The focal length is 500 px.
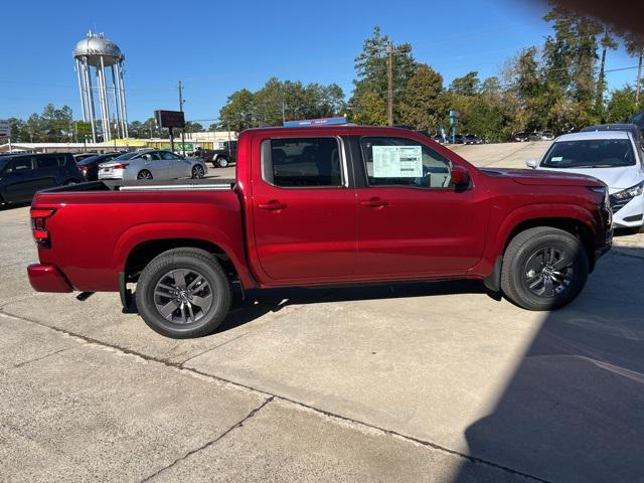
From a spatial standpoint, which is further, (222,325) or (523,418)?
(222,325)

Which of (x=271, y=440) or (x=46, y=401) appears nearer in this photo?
(x=271, y=440)

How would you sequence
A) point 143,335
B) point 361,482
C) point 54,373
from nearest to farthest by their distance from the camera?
point 361,482 < point 54,373 < point 143,335

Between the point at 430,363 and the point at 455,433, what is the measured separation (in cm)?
95

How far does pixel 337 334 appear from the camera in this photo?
4559mm

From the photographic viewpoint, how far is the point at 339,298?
5.60 meters

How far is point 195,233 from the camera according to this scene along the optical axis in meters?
4.38

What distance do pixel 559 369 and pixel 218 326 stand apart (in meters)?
2.93

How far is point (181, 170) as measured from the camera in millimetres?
23656

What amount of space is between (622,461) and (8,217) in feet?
50.7

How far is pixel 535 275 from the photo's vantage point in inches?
193

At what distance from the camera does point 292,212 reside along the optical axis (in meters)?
4.44

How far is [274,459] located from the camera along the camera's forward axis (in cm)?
281

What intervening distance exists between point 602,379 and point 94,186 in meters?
5.13

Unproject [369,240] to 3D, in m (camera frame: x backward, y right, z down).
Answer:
(-4.59, 0.44, 0.00)

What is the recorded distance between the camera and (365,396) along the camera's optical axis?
345 cm

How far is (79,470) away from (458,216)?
3.56m

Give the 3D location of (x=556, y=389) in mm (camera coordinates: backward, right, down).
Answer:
(-3453, 1625, 1026)

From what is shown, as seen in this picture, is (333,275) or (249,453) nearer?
(249,453)

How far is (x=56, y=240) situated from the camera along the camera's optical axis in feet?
14.3

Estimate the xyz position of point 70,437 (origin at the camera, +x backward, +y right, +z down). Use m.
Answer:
(-3.10, -1.56, 1.22)

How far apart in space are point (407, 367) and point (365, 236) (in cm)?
127

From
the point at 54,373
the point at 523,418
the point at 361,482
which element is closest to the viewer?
the point at 361,482
